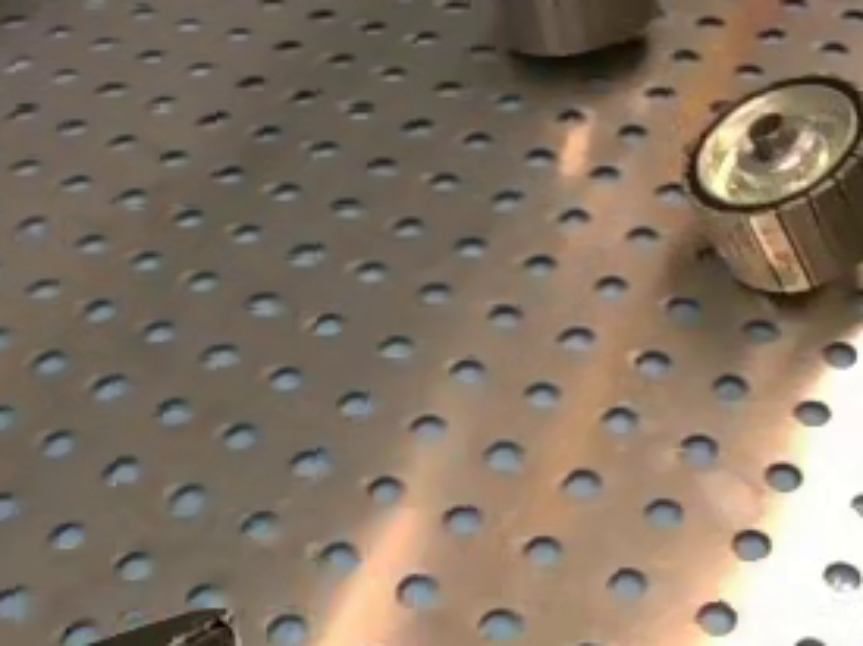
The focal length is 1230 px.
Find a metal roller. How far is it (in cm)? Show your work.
Pixel: (792, 174)
Edges: (757, 92), (836, 277)
Size in the image = sqrt((836 - 757)**2 + (277 - 92)**2) = 201 px
Physical size ~ 3.7 cm
Distance = focal length * physical size / size in the image = 1230 * 3.7 / 201 = 22.6 cm
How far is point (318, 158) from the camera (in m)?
0.256
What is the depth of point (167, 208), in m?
0.248
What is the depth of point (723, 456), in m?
0.204
